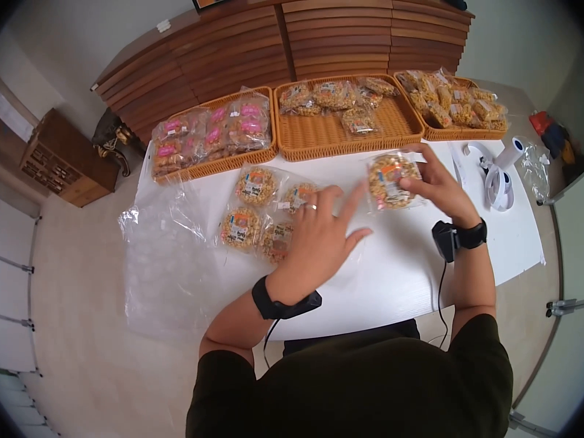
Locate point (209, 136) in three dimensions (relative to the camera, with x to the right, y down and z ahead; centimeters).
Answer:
(-19.9, -19.9, 48.8)

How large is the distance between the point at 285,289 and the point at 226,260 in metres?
0.206

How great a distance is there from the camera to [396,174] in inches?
11.59

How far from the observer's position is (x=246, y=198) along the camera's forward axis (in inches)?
16.81

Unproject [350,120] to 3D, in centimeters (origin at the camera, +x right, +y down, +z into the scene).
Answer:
(13.8, -23.0, 47.9)

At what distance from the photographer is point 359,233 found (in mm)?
294

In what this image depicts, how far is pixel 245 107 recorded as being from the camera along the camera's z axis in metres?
0.492

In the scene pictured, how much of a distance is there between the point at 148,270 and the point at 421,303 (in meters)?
0.593

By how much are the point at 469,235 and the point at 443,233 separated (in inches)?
1.73

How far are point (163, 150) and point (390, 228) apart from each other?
1.839 feet

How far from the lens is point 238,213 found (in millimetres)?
422

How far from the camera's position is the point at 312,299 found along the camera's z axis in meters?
0.308

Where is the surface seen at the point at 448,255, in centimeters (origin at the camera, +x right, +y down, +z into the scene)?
(24.8, 5.9, 29.1)

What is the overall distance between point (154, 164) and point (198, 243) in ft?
0.813

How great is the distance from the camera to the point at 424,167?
28.7 centimetres

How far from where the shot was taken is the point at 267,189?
42.8 centimetres

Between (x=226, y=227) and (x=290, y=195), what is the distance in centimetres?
14.0

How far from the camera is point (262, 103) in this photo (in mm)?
513
